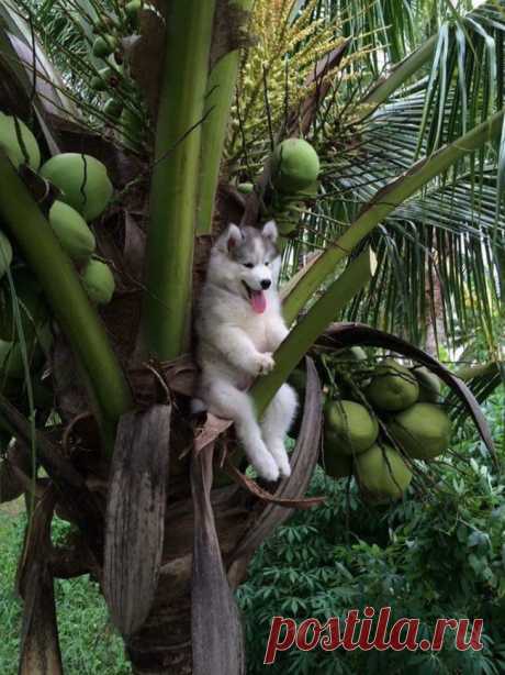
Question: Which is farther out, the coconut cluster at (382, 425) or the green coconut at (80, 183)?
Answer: coconut cluster

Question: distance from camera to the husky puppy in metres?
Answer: 2.92

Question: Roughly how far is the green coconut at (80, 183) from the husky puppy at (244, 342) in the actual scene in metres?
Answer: 0.61

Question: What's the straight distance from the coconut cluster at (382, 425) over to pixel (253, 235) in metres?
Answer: 0.64

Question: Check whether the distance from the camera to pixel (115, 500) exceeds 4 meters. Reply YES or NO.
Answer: NO

